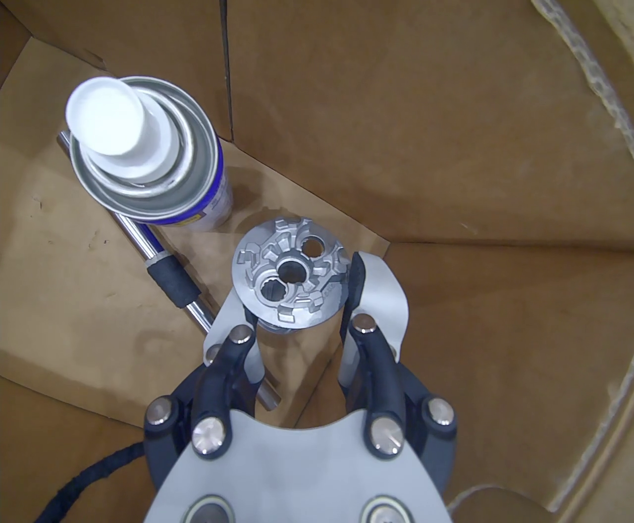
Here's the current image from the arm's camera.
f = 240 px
[request] Could you work out the distance between the black grip at (171, 281) and the upright spray can at (147, 163) (centimetres)? Tell me briefly.
[reply] 10.2 centimetres or so.
[request] Ranking the round grey metal casting and the black grip by distance from the camera, which comes out farther? Tell me briefly.
[reply] Looks like the black grip.
[request] The round grey metal casting — how wide is it in reality (centimetres)? Answer in a sentence.
[reply] That'd be about 5.2 centimetres.
